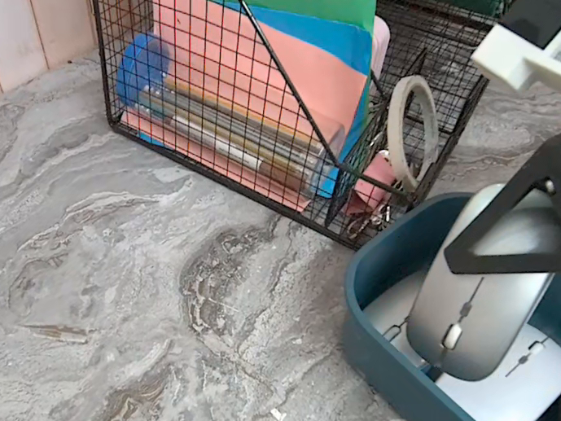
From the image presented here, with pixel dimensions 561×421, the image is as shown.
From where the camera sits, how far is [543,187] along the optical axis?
0.312 metres

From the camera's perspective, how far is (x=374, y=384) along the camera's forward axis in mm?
379

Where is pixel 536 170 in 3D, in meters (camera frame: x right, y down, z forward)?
(0.127, -0.017, 0.305)

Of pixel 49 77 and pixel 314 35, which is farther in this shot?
pixel 49 77

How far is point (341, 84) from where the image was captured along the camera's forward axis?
1.595 ft

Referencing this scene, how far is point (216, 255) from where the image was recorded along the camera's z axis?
0.450 m

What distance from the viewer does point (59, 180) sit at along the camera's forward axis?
0.484 metres

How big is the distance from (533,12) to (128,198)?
1.053 ft

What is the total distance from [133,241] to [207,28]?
0.643 feet

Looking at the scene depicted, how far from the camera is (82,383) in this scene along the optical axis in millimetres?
357

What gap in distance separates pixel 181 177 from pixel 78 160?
100 mm

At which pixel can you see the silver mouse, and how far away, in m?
[475, 312], 0.340 m

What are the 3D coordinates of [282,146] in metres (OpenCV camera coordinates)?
(-0.002, -0.051, 0.503)

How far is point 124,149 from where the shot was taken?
20.62 inches

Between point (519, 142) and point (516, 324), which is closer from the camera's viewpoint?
point (516, 324)

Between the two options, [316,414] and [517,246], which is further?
[316,414]

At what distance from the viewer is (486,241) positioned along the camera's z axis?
33.0 cm

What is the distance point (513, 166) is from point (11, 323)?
1.562ft
